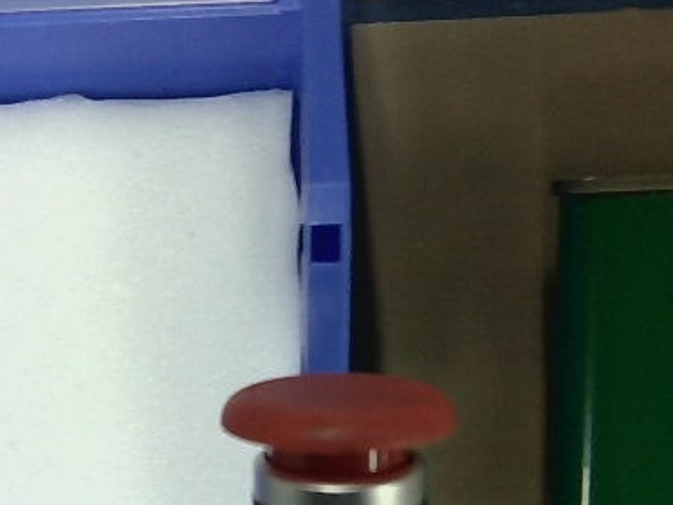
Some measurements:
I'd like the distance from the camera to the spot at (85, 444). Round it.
About 13 inches
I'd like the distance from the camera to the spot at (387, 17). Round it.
About 14 inches
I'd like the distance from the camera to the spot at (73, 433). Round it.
About 13 inches
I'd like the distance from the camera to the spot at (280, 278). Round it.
About 13 inches
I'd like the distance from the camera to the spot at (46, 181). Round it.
About 13 inches
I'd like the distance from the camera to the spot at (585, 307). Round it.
About 12 inches
